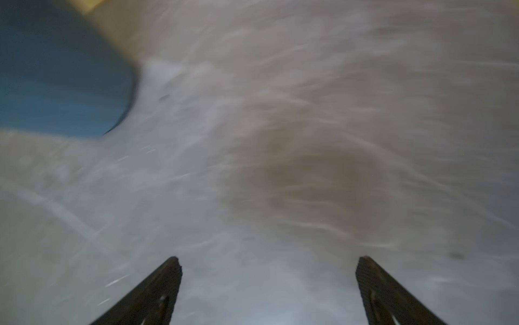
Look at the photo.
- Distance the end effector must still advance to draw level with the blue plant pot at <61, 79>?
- About 0.083 metres along the axis.
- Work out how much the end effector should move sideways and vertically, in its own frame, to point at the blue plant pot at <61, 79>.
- You'd move 0.153 metres to the left and 0.079 metres up.
